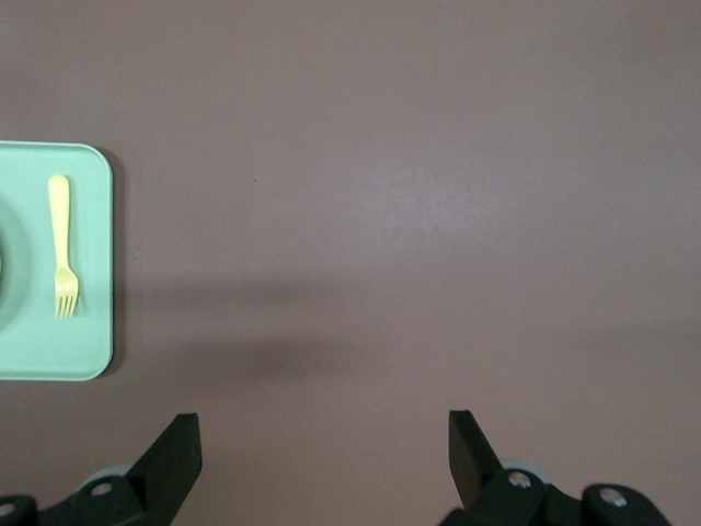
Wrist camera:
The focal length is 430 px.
estimated depth of the surface at (x=451, y=224) = 49 centimeters.
estimated depth of the surface at (x=301, y=475) = 50 centimeters.
estimated depth of the surface at (x=586, y=427) = 51 centimeters.
estimated depth of the surface at (x=135, y=220) = 48 centimeters.
